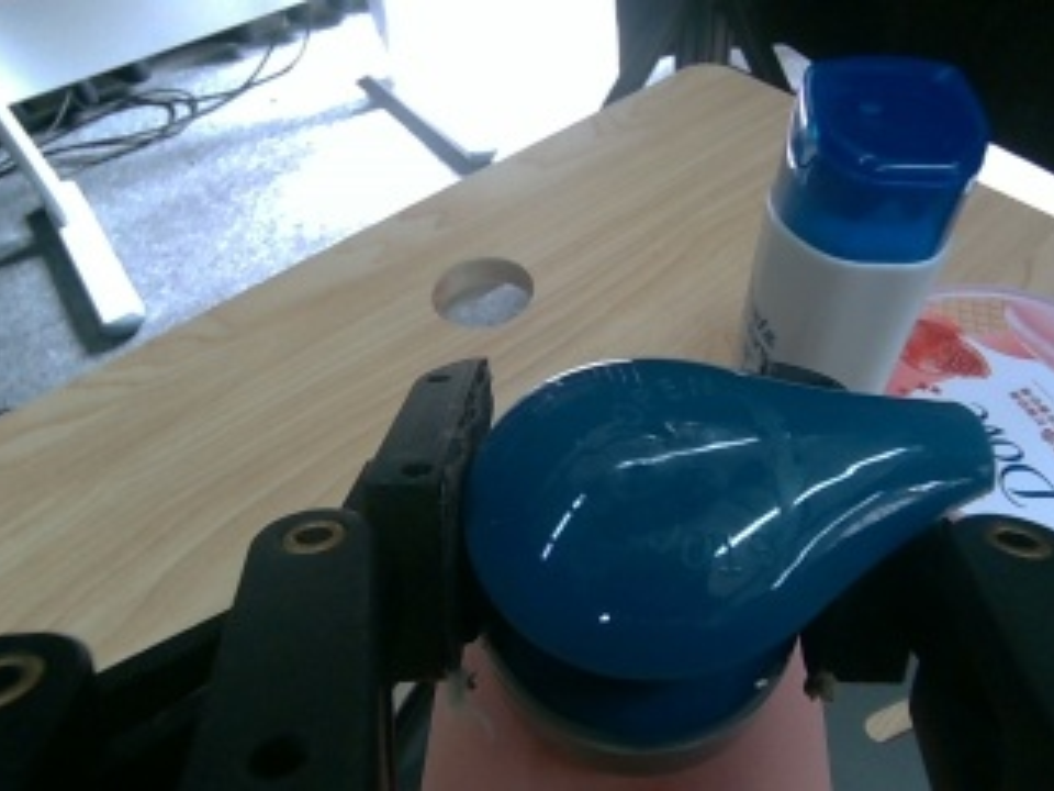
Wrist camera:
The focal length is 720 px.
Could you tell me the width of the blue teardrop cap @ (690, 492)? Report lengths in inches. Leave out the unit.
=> 1.2
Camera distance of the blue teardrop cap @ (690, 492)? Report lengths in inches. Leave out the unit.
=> 2.9
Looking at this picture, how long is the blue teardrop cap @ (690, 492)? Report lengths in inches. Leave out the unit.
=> 2.0
